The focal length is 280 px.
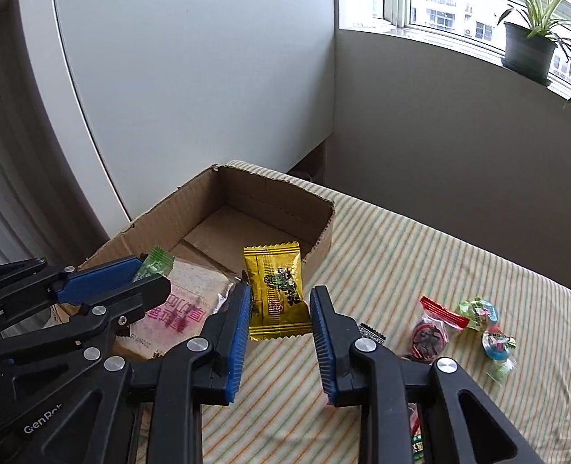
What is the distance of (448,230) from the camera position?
73.2 cm

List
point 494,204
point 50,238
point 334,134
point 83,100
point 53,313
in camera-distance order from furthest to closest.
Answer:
point 334,134 → point 494,204 → point 50,238 → point 83,100 → point 53,313

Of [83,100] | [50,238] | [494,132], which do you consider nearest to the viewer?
[83,100]

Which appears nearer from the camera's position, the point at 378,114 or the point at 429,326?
the point at 429,326

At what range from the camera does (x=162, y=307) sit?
0.20 meters

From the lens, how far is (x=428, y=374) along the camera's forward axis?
0.07 meters

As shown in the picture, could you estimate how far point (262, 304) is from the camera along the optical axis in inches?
4.63

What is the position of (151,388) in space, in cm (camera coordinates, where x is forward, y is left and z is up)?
(6.2, 3.8, -4.5)

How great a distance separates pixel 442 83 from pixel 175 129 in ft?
1.92

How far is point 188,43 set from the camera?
0.937 ft

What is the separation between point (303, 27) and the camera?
1.511ft

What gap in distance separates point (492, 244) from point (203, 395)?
0.88m

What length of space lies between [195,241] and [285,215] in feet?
0.36

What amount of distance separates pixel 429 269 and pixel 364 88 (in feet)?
1.79

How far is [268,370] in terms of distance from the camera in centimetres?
21.1

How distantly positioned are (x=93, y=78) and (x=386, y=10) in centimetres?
130.5

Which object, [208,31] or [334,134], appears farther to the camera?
[334,134]

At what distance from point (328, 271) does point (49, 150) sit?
412 mm

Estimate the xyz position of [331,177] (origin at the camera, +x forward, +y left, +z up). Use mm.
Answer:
(882, -151, 179)

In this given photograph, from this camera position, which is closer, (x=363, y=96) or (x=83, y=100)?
(x=83, y=100)

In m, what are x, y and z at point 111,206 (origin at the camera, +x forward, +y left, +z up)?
(0.289, 0.214, 0.030)

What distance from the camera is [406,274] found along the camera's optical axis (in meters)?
0.27

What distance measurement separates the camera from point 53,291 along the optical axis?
4.20 inches
